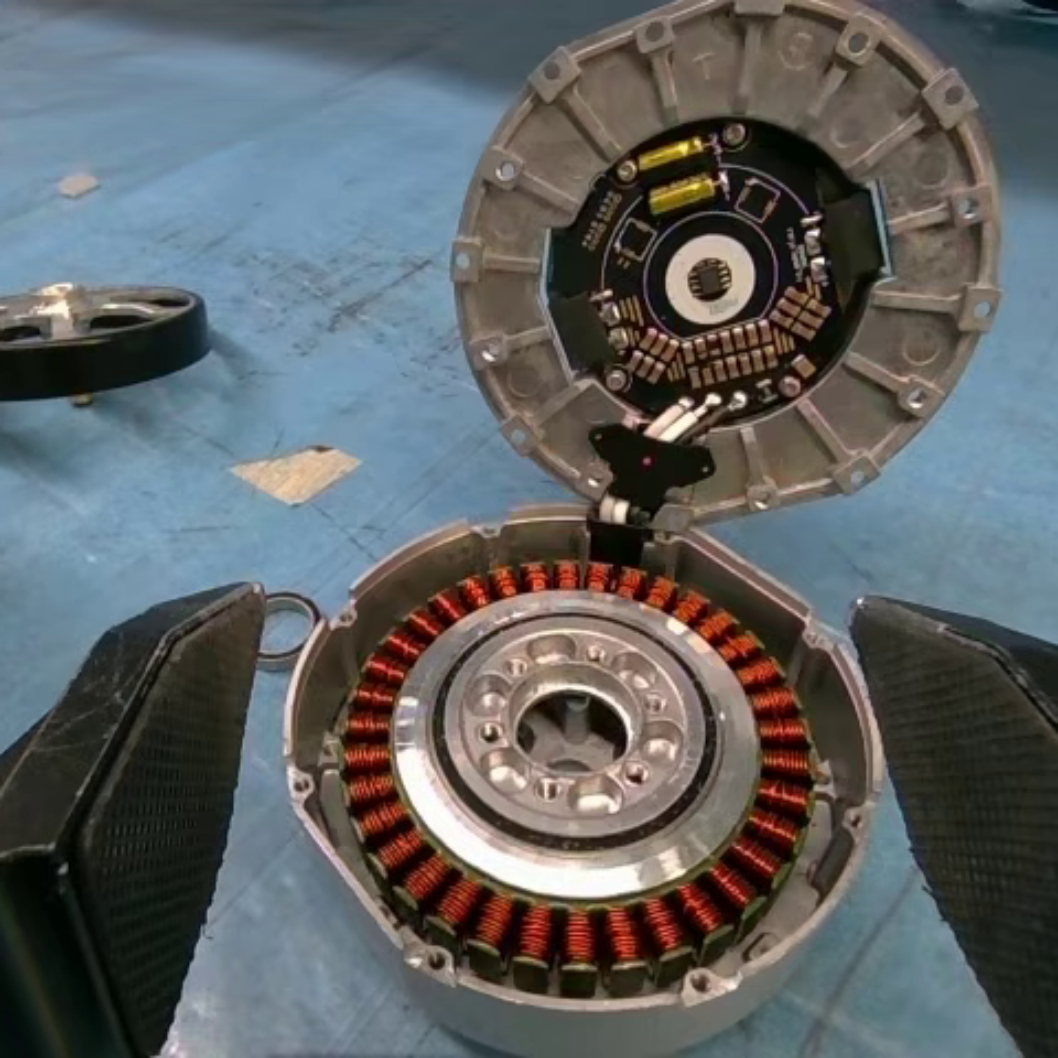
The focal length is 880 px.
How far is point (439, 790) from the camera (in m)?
0.136
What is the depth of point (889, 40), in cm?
13.4
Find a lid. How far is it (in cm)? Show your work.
Pixel: (730, 230)
Endpoints: (460, 313), (996, 197)
Span in pixels = √((996 - 460)² + (313 - 197)²) = 548 px
Real span ≈ 9.0 cm
Depth = focal length · real span / span in pixels = 880 · 9.0 / 548 = 14.5 cm
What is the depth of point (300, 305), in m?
0.309
